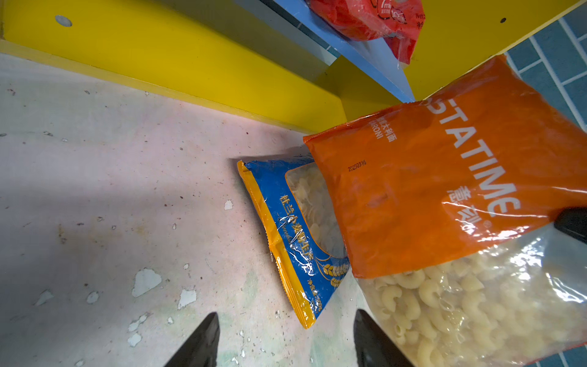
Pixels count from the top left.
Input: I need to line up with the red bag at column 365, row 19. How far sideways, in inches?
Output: right: 2.8 in
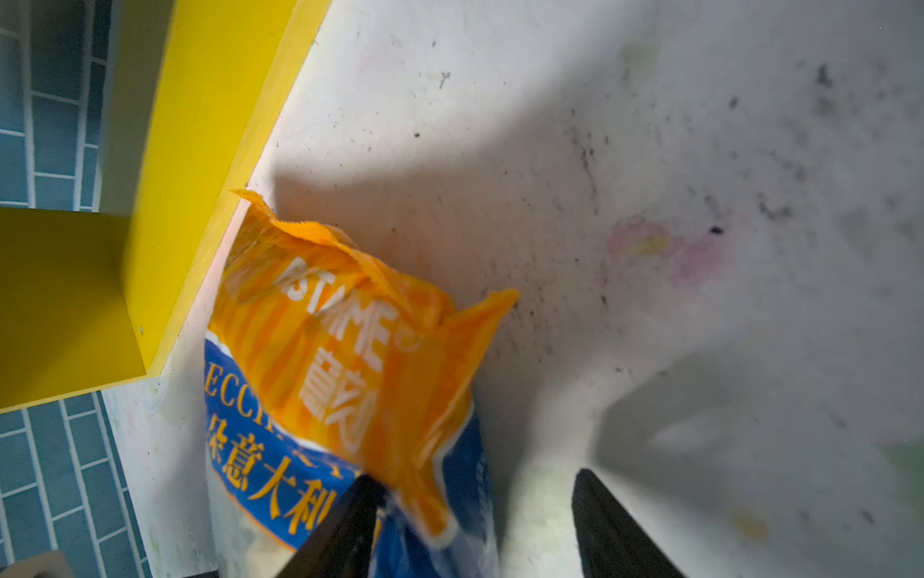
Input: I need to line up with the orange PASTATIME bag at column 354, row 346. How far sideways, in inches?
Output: left: 1.4 in
